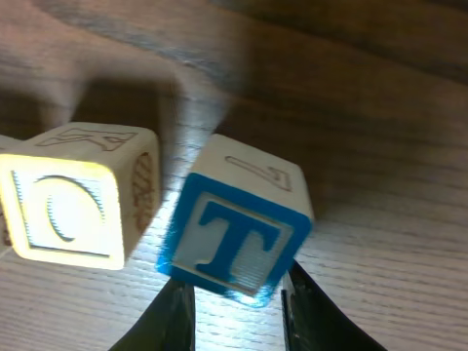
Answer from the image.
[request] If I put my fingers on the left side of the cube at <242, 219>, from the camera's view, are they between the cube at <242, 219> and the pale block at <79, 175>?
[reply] Yes
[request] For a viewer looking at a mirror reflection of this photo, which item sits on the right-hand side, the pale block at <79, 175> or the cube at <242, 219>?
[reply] The pale block
